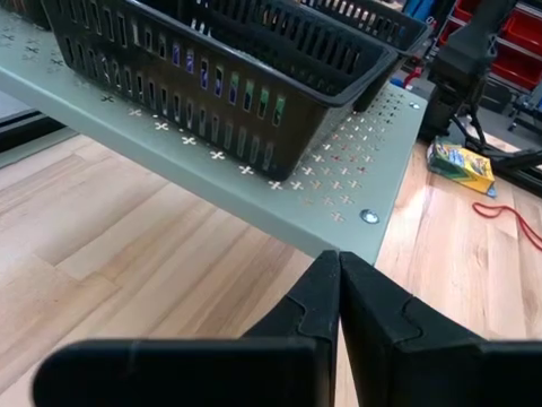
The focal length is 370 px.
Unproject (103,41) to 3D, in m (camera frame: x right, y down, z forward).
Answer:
(-0.075, -0.073, 0.171)

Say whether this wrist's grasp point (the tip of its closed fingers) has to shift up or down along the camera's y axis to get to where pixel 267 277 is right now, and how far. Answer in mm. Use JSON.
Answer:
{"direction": "down", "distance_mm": 45}

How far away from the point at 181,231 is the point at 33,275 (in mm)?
113

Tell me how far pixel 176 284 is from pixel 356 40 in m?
0.22

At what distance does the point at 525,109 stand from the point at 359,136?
158.34 inches

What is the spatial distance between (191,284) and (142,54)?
0.19 metres

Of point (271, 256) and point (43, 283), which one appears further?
point (271, 256)

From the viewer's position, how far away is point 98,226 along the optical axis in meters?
0.32

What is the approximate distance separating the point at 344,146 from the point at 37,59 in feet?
0.56

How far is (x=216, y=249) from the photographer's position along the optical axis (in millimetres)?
335

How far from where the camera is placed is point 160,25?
0.488 ft

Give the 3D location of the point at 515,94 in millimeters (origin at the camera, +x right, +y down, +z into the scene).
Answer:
(2391, -1070, 3345)

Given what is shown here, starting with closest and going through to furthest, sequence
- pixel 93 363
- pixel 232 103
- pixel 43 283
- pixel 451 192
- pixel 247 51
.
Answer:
1. pixel 93 363
2. pixel 232 103
3. pixel 247 51
4. pixel 43 283
5. pixel 451 192

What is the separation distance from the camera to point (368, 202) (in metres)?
0.18

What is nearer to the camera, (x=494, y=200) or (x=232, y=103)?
(x=232, y=103)

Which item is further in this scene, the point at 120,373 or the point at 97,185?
the point at 97,185

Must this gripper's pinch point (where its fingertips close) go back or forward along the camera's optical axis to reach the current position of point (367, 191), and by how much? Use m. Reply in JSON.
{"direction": "forward", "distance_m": 0.082}

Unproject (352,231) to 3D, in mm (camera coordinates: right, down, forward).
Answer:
(37, 13, 164)

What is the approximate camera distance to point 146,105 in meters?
0.19

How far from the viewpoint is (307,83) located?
24.0 centimetres

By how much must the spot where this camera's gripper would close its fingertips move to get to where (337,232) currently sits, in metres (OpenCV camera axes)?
(0.009, -0.007, 0.053)

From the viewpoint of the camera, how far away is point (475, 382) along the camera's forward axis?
34 mm

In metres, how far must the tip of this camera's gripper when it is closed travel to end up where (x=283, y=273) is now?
0.23

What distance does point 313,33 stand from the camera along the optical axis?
0.22 metres

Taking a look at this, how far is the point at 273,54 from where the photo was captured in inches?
9.49

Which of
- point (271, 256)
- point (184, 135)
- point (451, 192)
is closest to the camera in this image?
point (184, 135)

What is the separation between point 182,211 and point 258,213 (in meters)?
0.21
